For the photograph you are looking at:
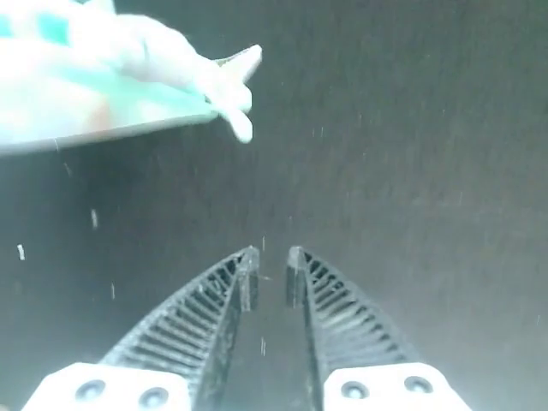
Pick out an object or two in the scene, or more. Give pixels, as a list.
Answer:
- pouch [86,77]

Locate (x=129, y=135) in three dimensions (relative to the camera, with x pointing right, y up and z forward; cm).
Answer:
(-11.4, 5.2, 28.9)

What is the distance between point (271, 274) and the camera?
292 millimetres

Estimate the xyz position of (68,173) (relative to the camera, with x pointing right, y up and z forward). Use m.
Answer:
(-0.160, 0.024, 0.289)

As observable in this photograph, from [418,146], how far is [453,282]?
10.7 centimetres

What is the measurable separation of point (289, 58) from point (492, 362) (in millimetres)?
279

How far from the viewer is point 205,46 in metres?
0.289

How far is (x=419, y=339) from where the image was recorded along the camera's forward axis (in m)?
0.295

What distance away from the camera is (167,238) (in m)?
0.291

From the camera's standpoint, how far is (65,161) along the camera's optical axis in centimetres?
28.9

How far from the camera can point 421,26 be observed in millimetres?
295

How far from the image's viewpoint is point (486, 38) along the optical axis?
0.973 ft

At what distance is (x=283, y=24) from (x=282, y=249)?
0.557 feet

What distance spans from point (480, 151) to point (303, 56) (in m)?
0.153

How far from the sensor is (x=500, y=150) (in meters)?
0.297
